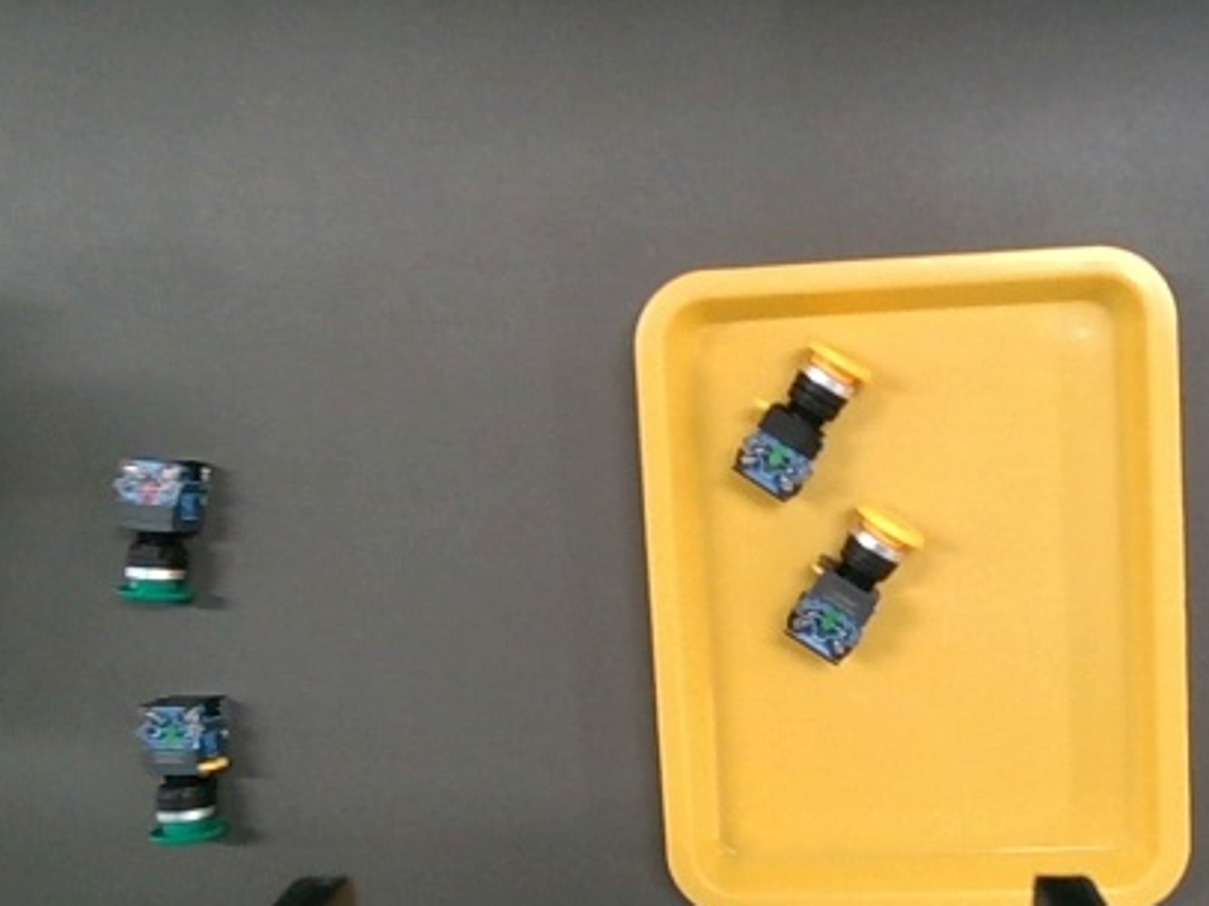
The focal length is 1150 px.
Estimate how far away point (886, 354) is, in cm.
59.6
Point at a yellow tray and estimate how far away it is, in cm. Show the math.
Pixel: (993, 747)
Endpoints: (651, 597), (1183, 576)
Apparent span = √((1183 − 651)² + (597 − 576)²) = 532 px
Real span ≈ 26.8 cm
Depth = focal length × real span / apparent span = 1150 × 26.8 / 532 = 57.9 cm
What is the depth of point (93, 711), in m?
0.661
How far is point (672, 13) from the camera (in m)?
0.596
